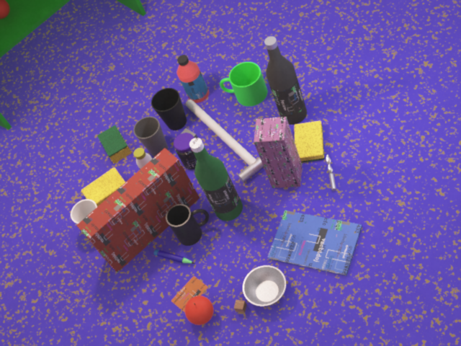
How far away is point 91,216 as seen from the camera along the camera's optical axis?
1976 mm

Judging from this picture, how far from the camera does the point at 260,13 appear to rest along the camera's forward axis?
2.483m

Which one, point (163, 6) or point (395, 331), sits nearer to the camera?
point (395, 331)

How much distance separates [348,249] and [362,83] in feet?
1.723

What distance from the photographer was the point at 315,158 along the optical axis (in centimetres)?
211.4

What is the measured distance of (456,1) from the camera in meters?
2.301

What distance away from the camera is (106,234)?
1.977 m

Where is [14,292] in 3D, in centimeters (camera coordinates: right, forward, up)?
(-58.1, 214.1, -32.0)

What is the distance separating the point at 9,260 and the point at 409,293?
1086 millimetres

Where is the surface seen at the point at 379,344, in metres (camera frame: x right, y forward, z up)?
(0.336, 1.800, -0.388)

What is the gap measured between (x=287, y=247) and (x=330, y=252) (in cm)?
11.0

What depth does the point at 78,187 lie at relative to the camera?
2.286 meters

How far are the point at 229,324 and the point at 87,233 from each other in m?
0.410

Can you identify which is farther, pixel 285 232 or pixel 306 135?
pixel 306 135

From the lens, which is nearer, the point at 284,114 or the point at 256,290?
the point at 256,290

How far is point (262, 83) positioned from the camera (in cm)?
224.9

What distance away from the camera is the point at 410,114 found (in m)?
2.124
